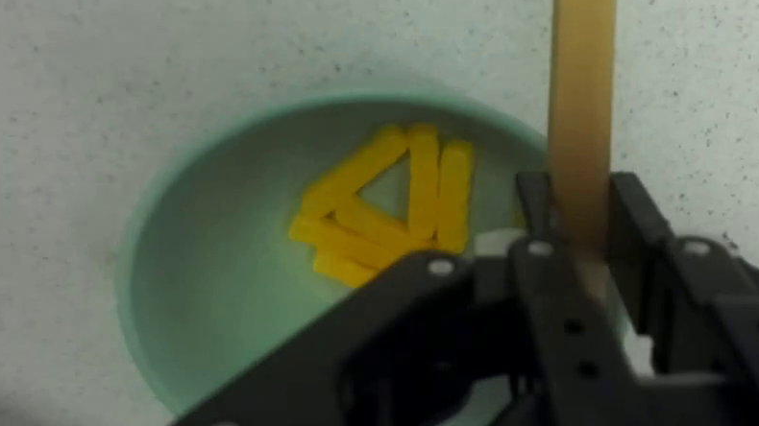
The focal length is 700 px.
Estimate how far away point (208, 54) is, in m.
0.28
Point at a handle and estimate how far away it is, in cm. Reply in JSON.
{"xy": [585, 12], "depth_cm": 15.7}
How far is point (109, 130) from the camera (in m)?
0.29
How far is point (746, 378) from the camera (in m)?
0.09
